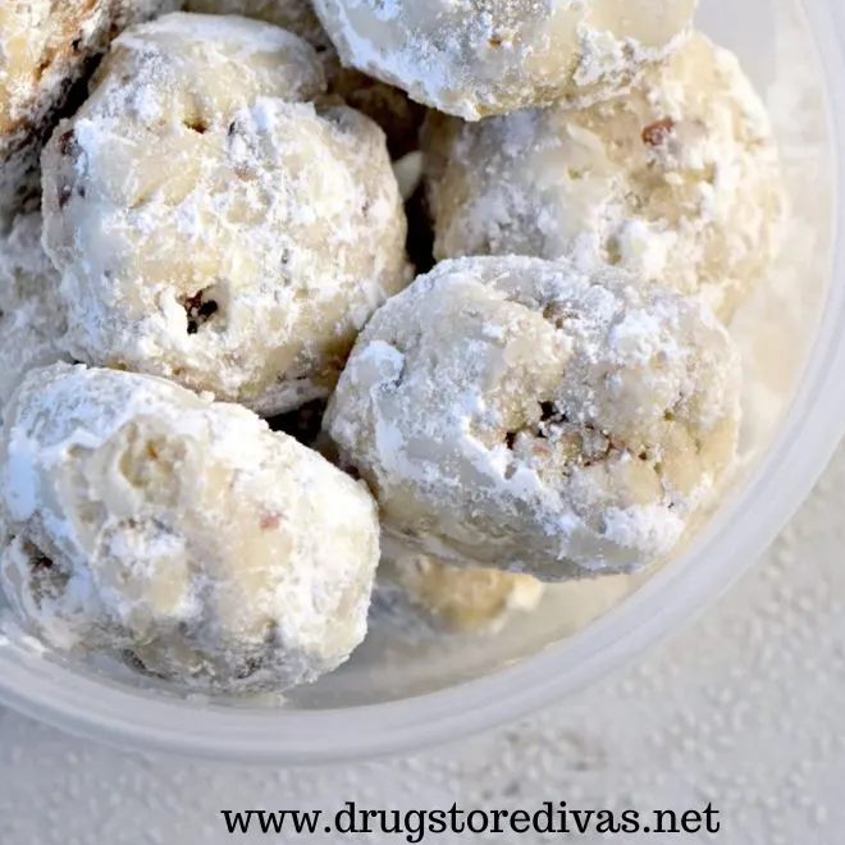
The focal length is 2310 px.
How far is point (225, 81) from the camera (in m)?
0.223
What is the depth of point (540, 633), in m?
0.255
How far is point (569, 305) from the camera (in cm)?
21.8
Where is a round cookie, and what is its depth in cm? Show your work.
Pixel: (539, 415)
Endpoints: (328, 409), (736, 423)
Size in the image = sqrt((736 - 328)^2 + (423 - 409)^2) = 408 px
True size: about 3.8 cm
Distance = focal length * true size / size in the image = 2310 * 3.8 / 408 = 21.5 cm
